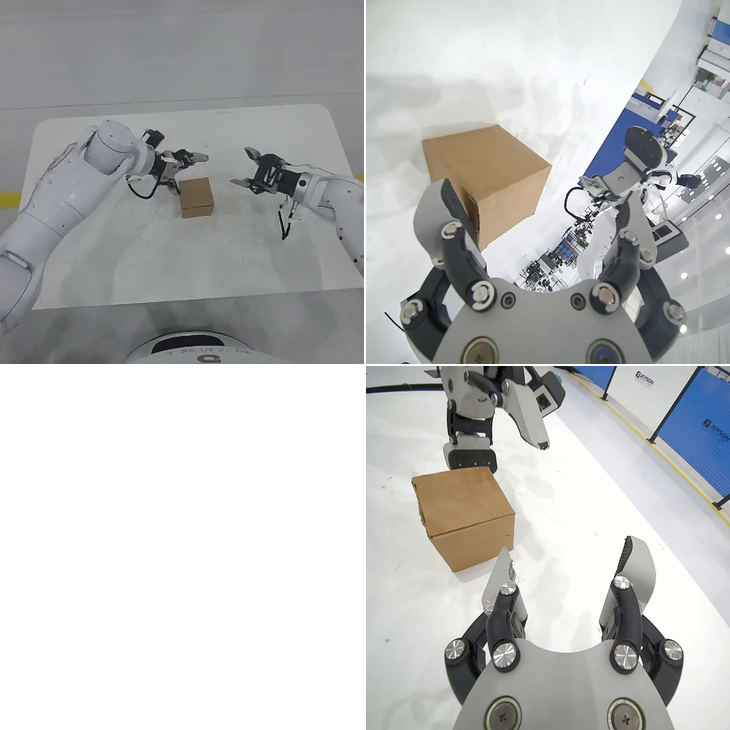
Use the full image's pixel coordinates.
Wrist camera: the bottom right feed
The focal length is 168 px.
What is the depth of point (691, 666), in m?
0.230
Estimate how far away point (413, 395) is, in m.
0.378
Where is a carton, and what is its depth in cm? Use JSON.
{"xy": [466, 511], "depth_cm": 16.3}
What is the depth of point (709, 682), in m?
0.224
